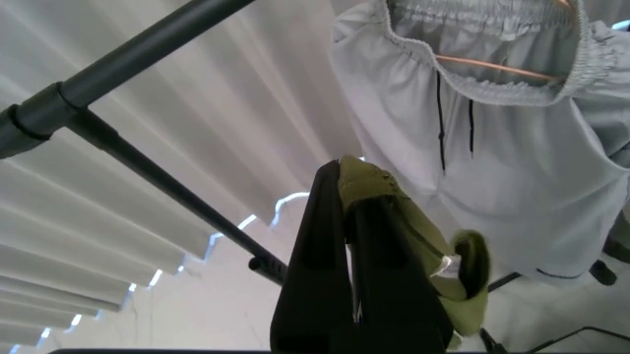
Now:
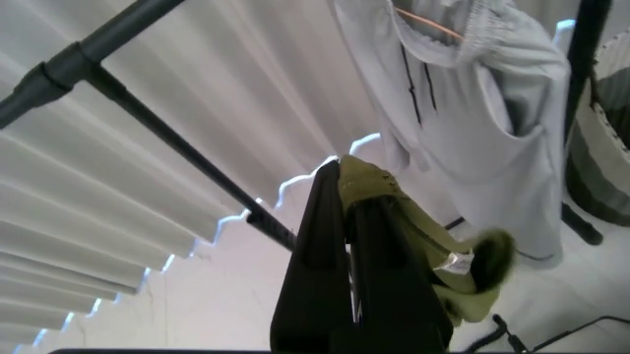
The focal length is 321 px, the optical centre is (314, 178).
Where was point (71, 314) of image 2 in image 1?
[48, 329]
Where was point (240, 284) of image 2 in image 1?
[231, 306]
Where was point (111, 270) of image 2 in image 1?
[94, 286]
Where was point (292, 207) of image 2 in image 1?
[289, 225]
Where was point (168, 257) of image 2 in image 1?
[155, 272]
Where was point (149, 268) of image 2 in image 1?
[134, 284]
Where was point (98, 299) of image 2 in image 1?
[78, 315]
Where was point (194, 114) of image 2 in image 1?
[189, 129]
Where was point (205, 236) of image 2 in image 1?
[195, 252]
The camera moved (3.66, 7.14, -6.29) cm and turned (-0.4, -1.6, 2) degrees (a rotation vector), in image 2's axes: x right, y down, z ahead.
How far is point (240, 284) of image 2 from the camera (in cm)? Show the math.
Same point in image 1: (231, 306)
Lens distortion: small
Corrected for the turn = (231, 306) rotated by (0.4, 1.6, -2) degrees = (245, 305)
Disparity in y = 305 − 284 = 21 px
Pixels from centre = 305 − 178 = 127 px
Depth = (focal length × move down − pixels from centre × move ahead) ÷ disparity = (321 × 7.14 − 127 × (-6.29)) ÷ 21 = (2291.94 − (-798.83)) ÷ 21 = 3090.77 ÷ 21 = 147.2 cm
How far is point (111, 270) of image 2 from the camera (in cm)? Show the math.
Same point in image 1: (94, 286)
Lens distortion: small
Corrected for the turn = (94, 286) rotated by (0.4, 1.6, -2) degrees = (111, 289)
Disparity in y = 289 − 270 = 19 px
Pixels from centre = 289 − 178 = 111 px
Depth = (focal length × move down − pixels from centre × move ahead) ÷ disparity = (321 × 7.14 − 111 × (-6.29)) ÷ 19 = (2291.94 − (-698.19)) ÷ 19 = 2990.13 ÷ 19 = 157.4 cm
